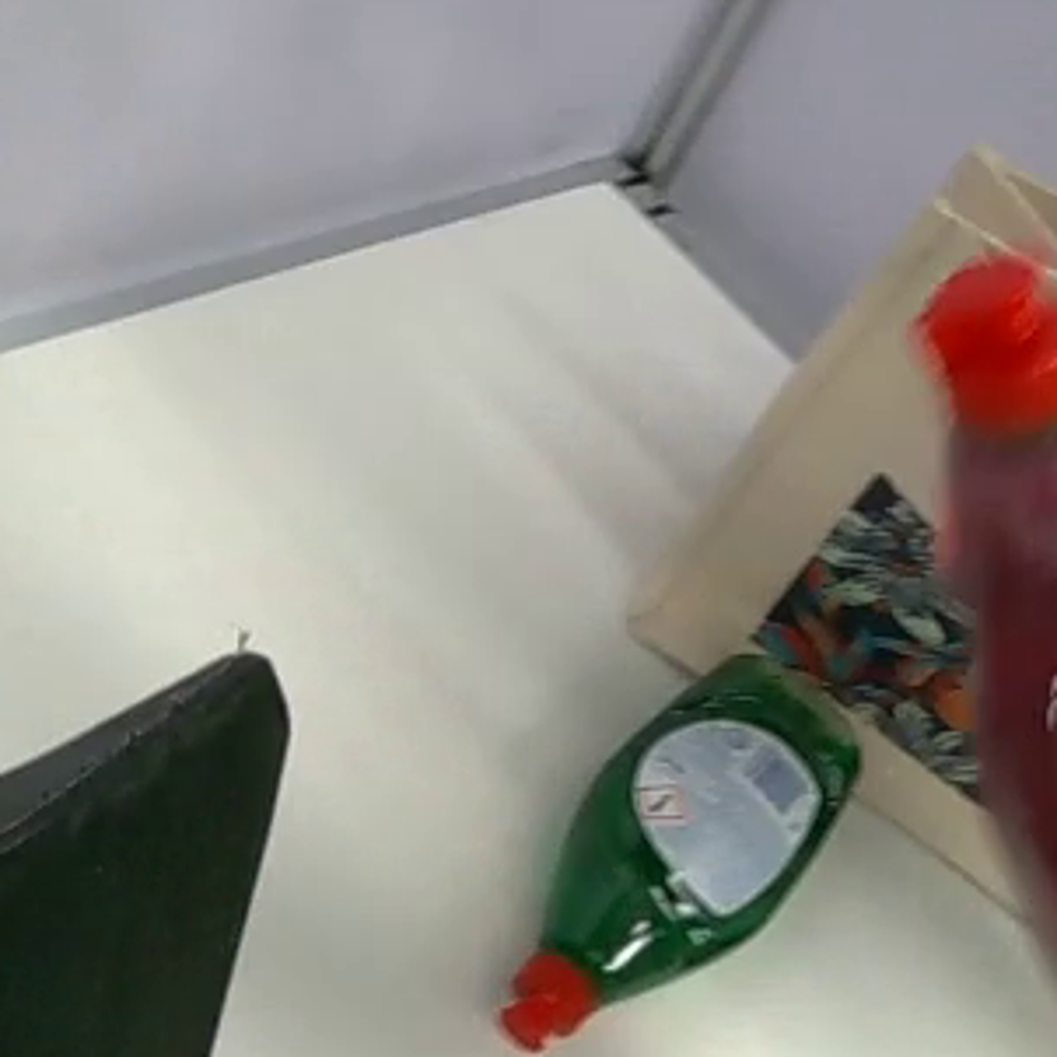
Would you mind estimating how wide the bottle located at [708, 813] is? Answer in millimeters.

approximately 83 mm

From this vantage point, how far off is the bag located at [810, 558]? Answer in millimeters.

approximately 629 mm

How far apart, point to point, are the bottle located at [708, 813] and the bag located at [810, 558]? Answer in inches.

approximately 5.3 in

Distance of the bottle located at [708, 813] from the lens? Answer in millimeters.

approximately 555 mm

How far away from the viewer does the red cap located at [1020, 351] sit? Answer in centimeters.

approximately 24.5 cm

